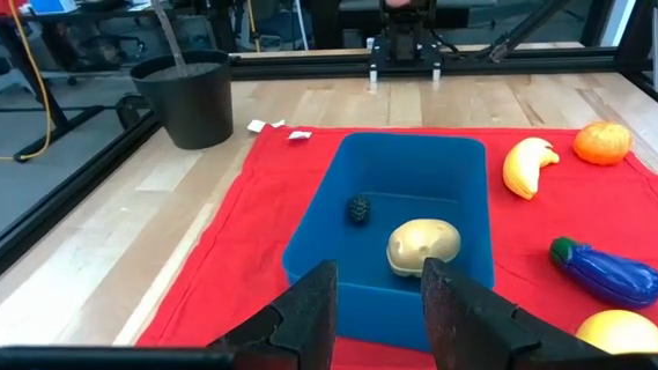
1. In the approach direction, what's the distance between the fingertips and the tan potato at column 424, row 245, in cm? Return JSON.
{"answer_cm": 15.6}
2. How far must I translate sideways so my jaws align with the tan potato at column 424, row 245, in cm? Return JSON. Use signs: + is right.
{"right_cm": 4.6}
